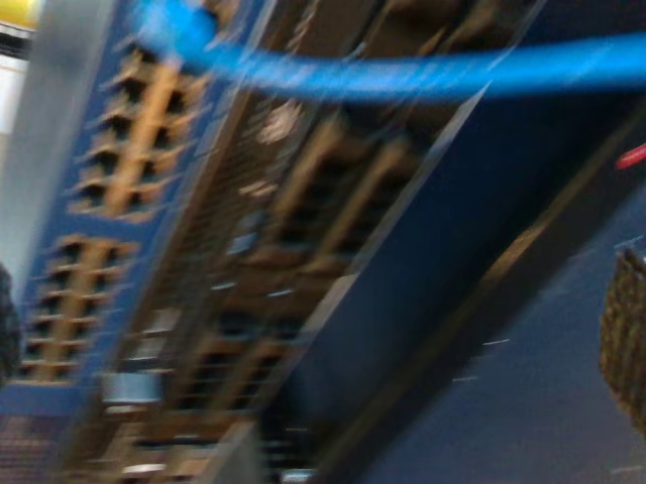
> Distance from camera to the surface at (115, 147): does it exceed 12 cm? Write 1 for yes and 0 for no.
1
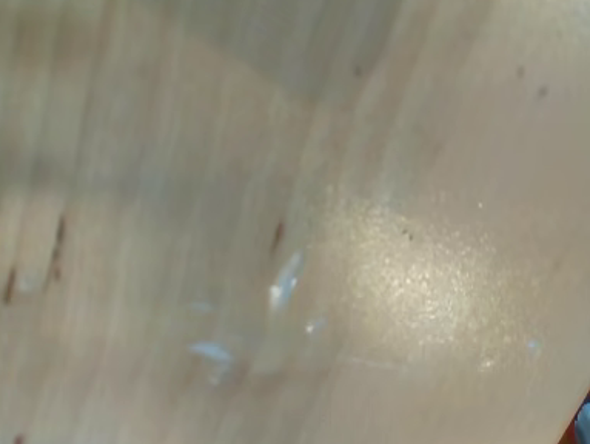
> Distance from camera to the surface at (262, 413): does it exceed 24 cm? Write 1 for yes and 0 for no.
0
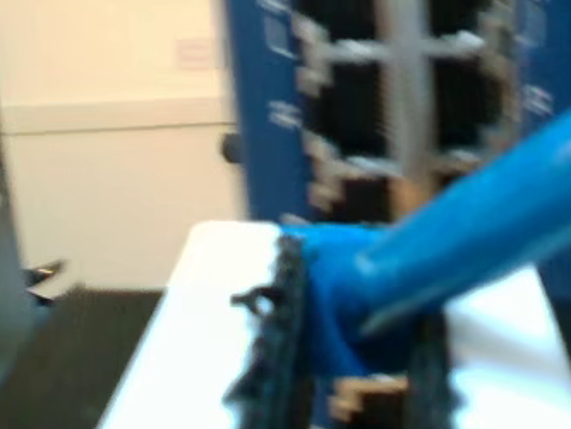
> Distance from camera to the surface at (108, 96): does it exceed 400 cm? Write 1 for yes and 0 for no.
0
